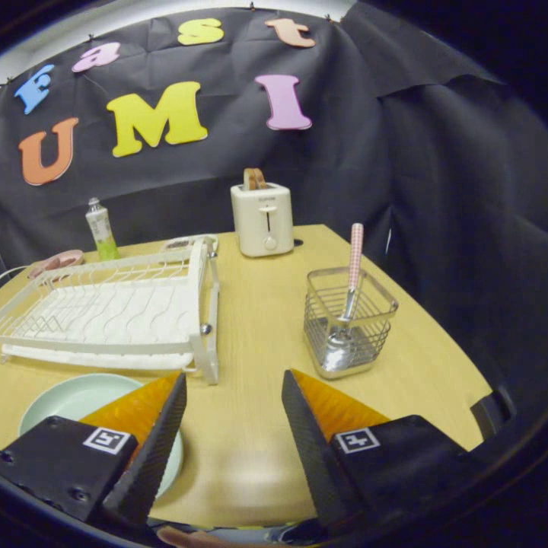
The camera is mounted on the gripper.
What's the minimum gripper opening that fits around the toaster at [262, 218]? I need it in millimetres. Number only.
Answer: 124
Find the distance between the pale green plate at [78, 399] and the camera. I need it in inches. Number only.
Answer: 8.5
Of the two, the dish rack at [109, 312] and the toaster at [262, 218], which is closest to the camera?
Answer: dish rack
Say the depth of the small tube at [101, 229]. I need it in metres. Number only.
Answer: 0.581
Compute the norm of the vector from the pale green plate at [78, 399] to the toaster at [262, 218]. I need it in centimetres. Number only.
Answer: 49.2
